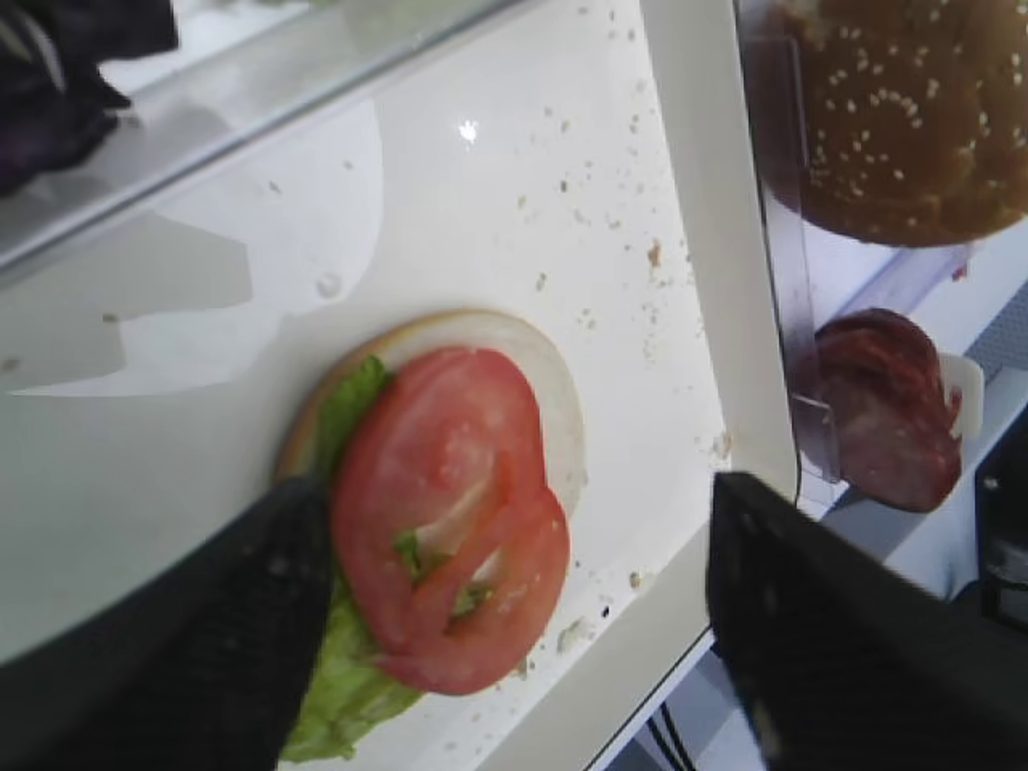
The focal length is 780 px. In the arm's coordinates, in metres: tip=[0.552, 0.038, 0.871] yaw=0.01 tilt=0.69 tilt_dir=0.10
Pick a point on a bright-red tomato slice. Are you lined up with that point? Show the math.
Bright-red tomato slice: pixel (444, 465)
Spot straight below the gripper: (312, 398)
Offset right in the image: about 0.021 m
Offset up in the image: about -0.015 m
Image right, in the arm's axes = (cos(yaw), sin(yaw)) = (cos(0.01), sin(0.01)) = (1.000, 0.010)
Image up, in the arm's axes = (-sin(yaw), cos(yaw)) = (-0.010, 1.000)
Move = offset right * image right + offset up * image up = 0.021 * (1.000, 0.010) + (-0.015) * (-0.010, 1.000) = (0.021, -0.015) m
Target = tip + move = (0.552, 0.038) + (0.021, -0.015) = (0.573, 0.023) m
Distance to move = sqrt(0.021^2 + (-0.015)^2) = 0.026 m
Lined up (within 0.02 m)? 0.026 >= 0.02, so no
